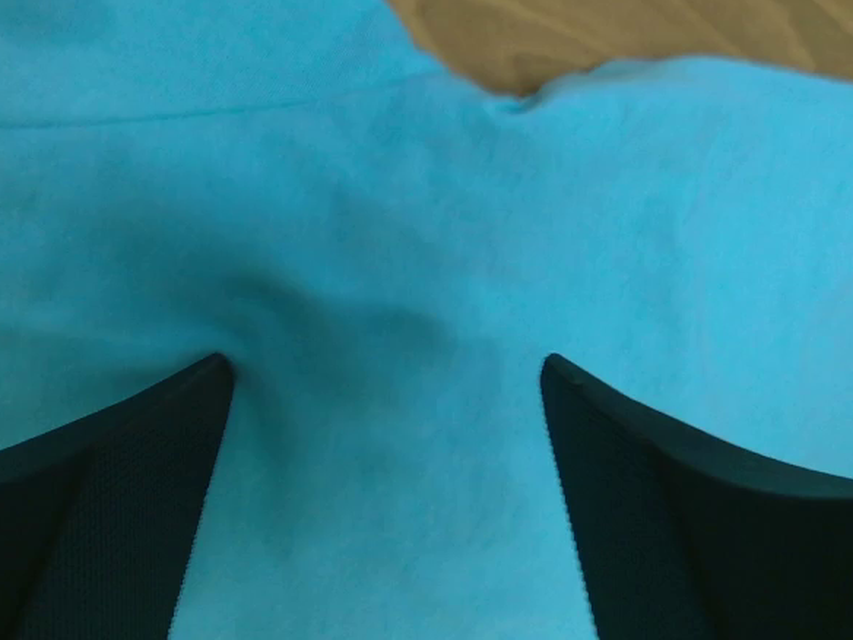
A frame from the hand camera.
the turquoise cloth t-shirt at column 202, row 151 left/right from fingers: 45 millimeters to the left
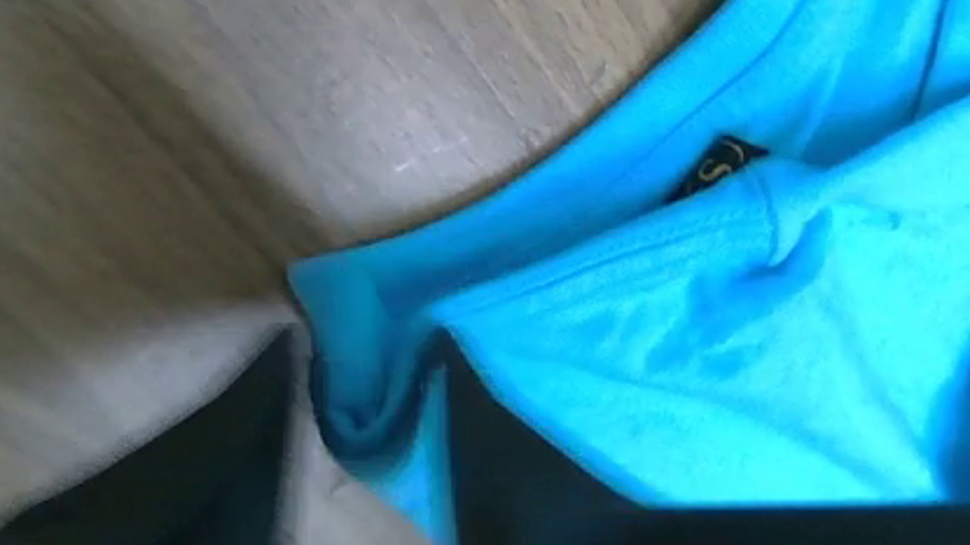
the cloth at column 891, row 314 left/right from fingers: 117 millimeters to the right
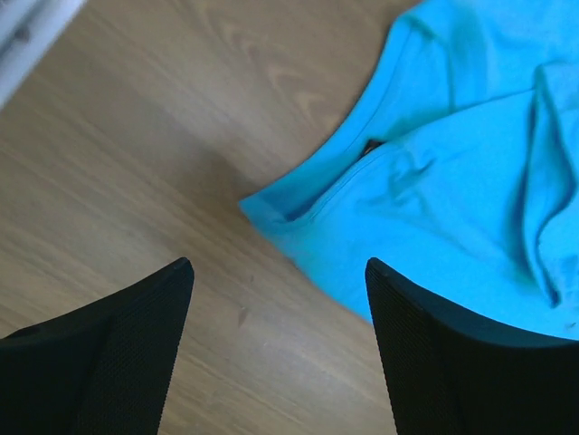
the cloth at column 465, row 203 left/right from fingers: 125 millimeters to the right
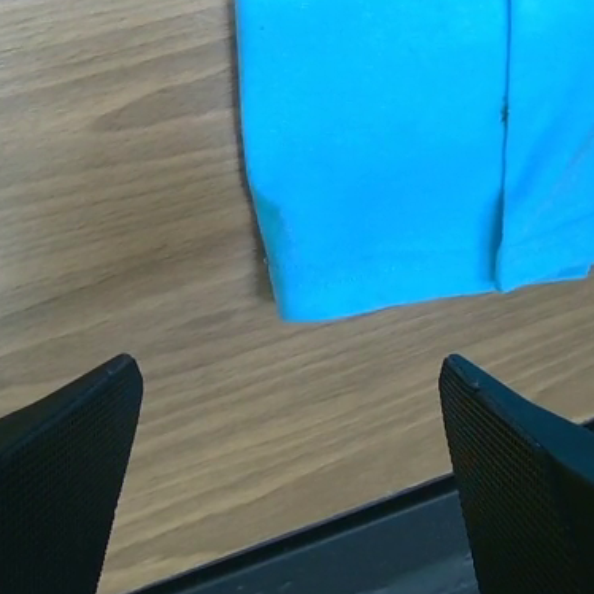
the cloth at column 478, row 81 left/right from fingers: 64 millimeters to the right
